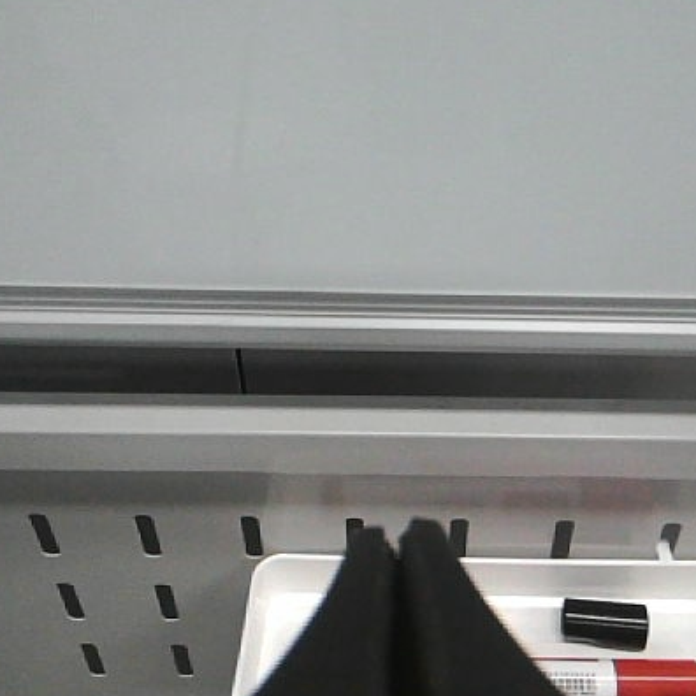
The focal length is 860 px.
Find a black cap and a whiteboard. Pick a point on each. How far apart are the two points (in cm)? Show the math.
Black cap: at (593, 621), depth ≈ 33.6 cm
Whiteboard: at (642, 127), depth ≈ 22.4 cm
Gap across the image ≈ 16.3 cm
Depth gap = 33.6 − 22.4 = 11.2 cm
Straight-line distance = √(gap across the image² + depth gap²) = √(16.3² + 11.2²) = 19.8 cm
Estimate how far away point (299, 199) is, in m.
0.237
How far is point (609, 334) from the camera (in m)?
0.259
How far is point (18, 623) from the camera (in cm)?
37.1
